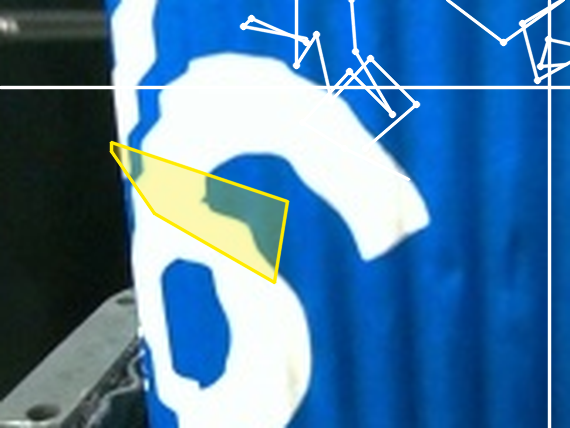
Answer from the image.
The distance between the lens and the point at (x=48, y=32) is 122 centimetres.
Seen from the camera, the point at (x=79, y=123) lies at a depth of 133 centimetres.
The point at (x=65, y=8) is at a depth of 125 centimetres.
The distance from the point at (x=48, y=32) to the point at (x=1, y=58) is 8 centimetres.
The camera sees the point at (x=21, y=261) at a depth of 133 centimetres.
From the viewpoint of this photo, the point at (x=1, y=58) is 123 centimetres away.
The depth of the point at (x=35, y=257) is 134 centimetres.
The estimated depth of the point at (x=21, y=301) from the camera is 135 centimetres.
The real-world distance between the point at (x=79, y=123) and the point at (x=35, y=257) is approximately 25 centimetres.
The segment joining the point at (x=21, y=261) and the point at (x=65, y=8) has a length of 43 centimetres.
